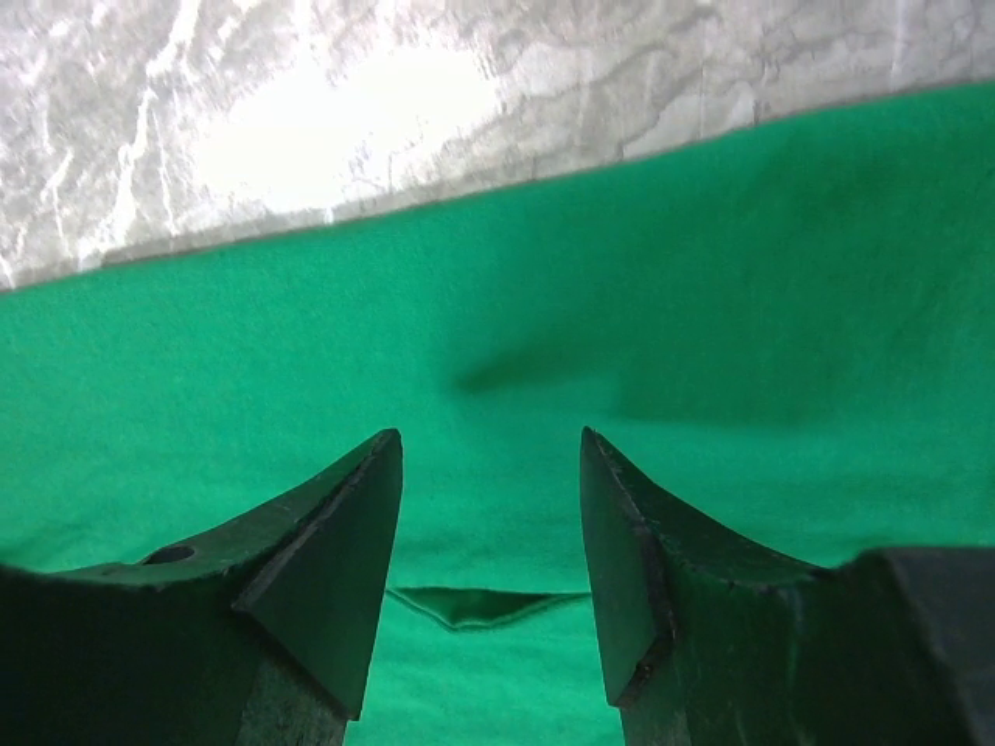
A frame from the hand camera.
[request] sideways offset the green cloth @ (757, 303) vs gripper
Measure in millimeters.
[reply] 63 millimetres to the right
[request] Along the approach direction, how far must the gripper still advance to reach the green cloth @ (757, 303) in millimeters?
[reply] about 22 millimetres
